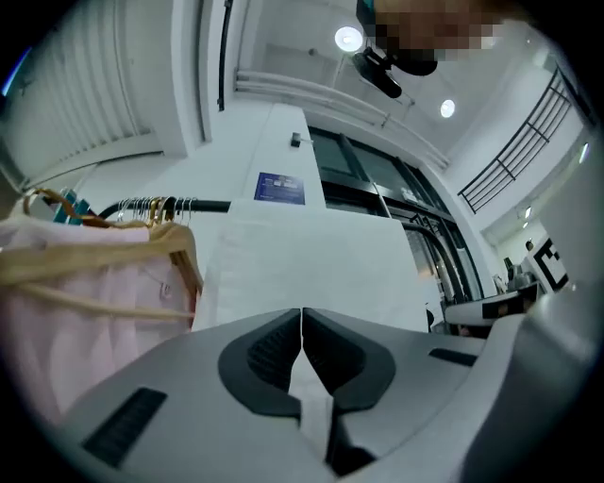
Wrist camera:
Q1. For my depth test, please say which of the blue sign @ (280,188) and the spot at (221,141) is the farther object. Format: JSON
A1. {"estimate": "spot at (221,141)"}

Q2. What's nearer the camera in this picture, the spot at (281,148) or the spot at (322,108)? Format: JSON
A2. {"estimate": "spot at (281,148)"}

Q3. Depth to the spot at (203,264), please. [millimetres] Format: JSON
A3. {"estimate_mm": 536}

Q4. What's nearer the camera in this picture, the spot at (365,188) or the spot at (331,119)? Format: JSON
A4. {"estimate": "spot at (365,188)"}

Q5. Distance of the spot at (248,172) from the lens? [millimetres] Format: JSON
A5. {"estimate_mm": 876}

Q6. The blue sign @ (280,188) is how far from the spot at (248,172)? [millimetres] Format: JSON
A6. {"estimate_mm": 260}

